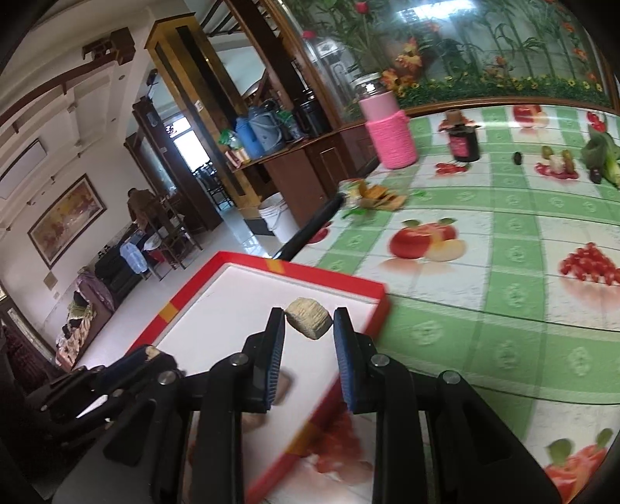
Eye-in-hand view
[INFO] camera-to-spot at pixel (x=255, y=147) distance: 5.2 ft
[INFO] the spot at pixel (x=198, y=248) distance from viewpoint: 10.2 ft
[INFO] camera depth of the spot at pixel (x=222, y=232): 10.4 ft
[INFO] the spot at pixel (x=383, y=339) depth estimate: 0.6 ft
[INFO] additional distance the spot at pixel (x=296, y=79) beyond the spot at pixel (x=304, y=362): 3.6 ft
[INFO] sensor-to-spot at pixel (x=493, y=297) distance: 0.5 ft
